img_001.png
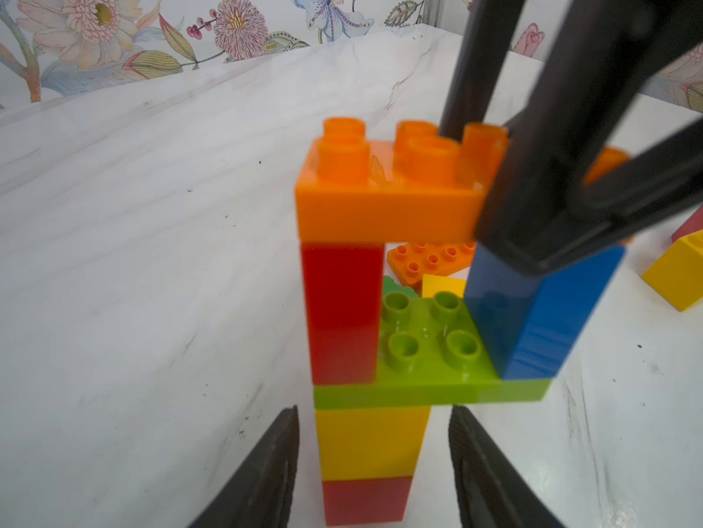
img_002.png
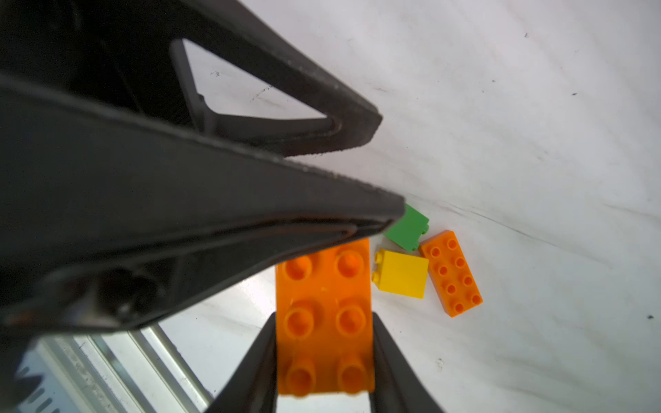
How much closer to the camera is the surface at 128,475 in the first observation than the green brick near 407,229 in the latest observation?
51 mm

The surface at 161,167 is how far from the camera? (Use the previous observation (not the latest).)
roughly 299 mm

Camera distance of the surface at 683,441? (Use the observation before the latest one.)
roughly 139 mm

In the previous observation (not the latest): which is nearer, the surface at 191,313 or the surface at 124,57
the surface at 191,313

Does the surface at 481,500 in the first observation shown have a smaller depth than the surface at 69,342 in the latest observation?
yes

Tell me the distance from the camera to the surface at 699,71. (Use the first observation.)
roughly 404 mm

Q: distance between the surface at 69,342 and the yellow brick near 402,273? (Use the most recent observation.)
roughly 294 mm

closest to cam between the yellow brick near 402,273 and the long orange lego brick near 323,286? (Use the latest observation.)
the long orange lego brick

